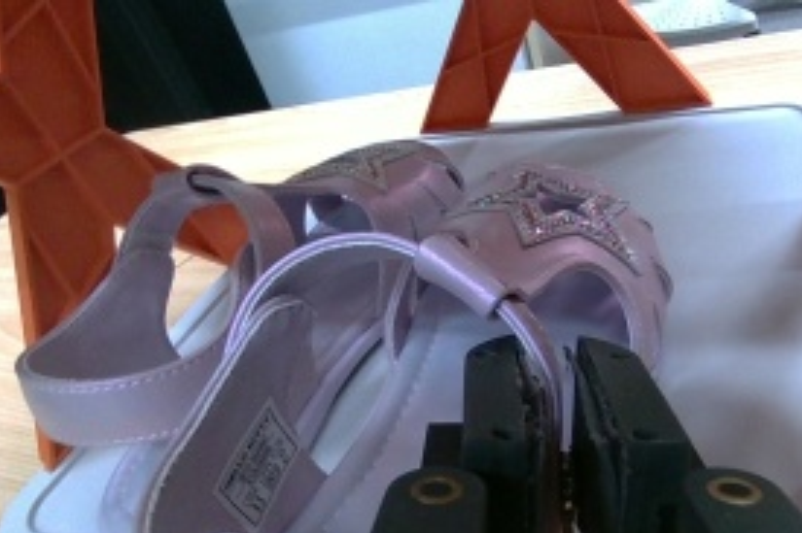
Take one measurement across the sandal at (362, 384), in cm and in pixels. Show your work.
Physical size: about 12.3 cm
Endpoints: (150, 494), (653, 235)
Size in the image = sqrt((653 - 150)^2 + (494 - 235)^2) = 566 px
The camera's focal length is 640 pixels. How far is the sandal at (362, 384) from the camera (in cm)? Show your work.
Distance from the camera = focal length * physical size / size in the image = 640 * 12.3 / 566 = 13.9 cm
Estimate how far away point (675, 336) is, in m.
0.185
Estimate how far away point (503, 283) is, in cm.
11.2
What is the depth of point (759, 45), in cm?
33.8
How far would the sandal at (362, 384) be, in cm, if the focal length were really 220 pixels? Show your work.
Distance from the camera = focal length * physical size / size in the image = 220 * 12.3 / 566 = 4.8 cm
